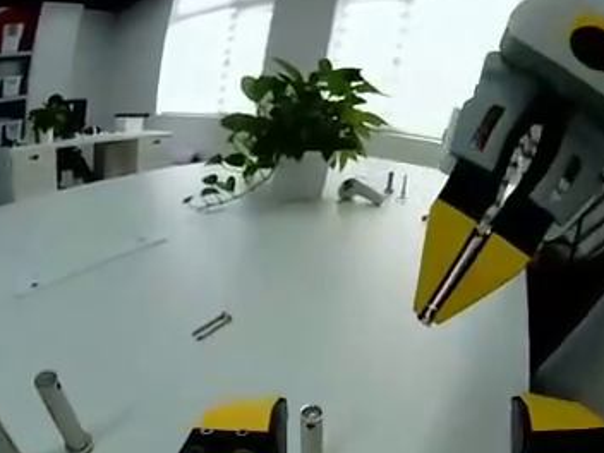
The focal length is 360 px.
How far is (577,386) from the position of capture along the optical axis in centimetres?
23.9

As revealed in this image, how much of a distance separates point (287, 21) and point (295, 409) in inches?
125.52

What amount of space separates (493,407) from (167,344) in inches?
12.34

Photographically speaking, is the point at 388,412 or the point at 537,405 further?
the point at 388,412

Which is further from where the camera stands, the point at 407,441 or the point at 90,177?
the point at 90,177

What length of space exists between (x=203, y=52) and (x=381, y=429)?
4059mm

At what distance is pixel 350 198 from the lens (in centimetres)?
99.6

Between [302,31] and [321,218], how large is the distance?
2.536 meters

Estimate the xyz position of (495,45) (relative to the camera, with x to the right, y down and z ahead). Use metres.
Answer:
(1.230, -1.270, 1.987)

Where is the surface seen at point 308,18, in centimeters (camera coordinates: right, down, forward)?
(-4.5, -174.0, 269.8)

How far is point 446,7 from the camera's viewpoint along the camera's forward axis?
6.931 ft

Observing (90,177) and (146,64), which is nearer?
(90,177)

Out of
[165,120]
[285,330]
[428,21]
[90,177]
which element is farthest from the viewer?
[165,120]

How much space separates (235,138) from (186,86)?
344.3 cm

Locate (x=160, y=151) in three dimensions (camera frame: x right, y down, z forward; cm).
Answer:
(-141.3, -71.5, 331.0)

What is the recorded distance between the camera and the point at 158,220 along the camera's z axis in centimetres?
70.7

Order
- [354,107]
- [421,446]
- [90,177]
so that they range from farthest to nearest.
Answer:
[90,177] → [354,107] → [421,446]

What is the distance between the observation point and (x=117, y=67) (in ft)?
14.637

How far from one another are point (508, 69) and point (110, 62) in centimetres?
591.0

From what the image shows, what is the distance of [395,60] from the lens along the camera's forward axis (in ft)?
7.881

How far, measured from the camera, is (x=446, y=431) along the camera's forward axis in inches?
9.16

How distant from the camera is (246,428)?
8.7 centimetres

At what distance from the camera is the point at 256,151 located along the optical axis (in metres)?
0.856
